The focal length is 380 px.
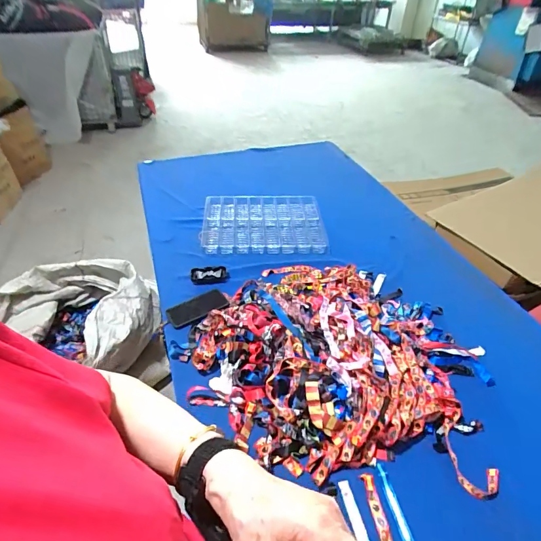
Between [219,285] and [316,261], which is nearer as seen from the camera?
[219,285]

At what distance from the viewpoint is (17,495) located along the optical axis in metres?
0.183

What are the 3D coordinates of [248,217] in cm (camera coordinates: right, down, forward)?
(-8.2, -20.0, 142.0)

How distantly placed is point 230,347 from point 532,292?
143.3 cm

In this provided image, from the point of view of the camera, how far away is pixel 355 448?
0.753 metres

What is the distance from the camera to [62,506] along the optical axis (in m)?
0.194

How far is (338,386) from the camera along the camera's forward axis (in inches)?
31.36

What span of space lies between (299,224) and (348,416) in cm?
79.1

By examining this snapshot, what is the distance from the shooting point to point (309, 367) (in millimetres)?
826

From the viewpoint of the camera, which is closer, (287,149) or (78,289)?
(78,289)

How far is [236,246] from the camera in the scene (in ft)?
4.121

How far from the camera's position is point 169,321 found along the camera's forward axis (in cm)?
101.1

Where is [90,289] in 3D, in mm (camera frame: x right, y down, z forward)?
(-794, 82, 1676)

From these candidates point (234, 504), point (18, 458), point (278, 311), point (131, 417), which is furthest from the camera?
point (278, 311)

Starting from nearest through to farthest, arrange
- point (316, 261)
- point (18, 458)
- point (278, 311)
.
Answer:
point (18, 458)
point (278, 311)
point (316, 261)

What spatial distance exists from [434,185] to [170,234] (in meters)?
1.943

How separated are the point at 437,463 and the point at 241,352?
0.468 metres

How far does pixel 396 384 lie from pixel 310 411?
0.210 meters

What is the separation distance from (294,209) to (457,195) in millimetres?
1462

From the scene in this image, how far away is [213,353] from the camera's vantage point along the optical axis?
899 millimetres

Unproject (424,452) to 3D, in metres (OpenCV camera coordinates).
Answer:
(0.319, 0.377, 0.785)

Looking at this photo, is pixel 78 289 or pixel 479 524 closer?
pixel 479 524

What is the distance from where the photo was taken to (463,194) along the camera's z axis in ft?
7.836
